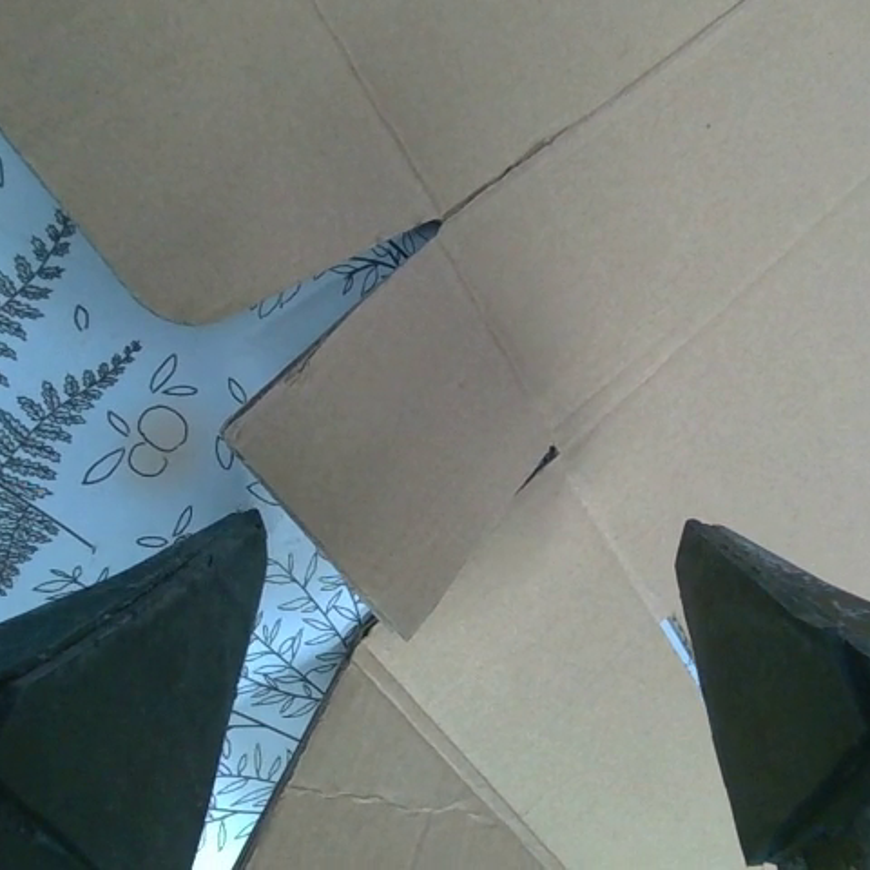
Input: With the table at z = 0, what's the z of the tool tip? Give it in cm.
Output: 2.3 cm.
